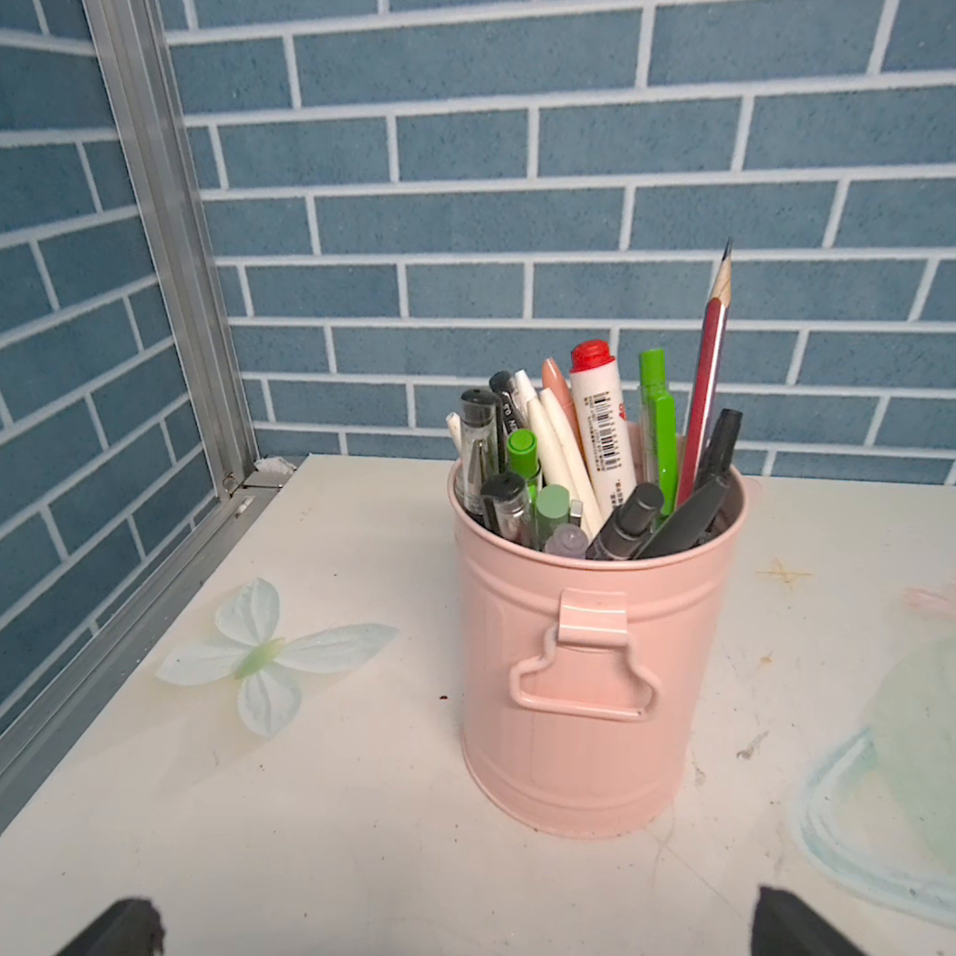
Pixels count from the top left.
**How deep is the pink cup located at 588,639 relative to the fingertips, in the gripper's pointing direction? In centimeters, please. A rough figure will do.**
8

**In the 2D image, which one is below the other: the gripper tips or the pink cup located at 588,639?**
the gripper tips

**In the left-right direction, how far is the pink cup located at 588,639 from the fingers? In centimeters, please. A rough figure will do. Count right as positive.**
4

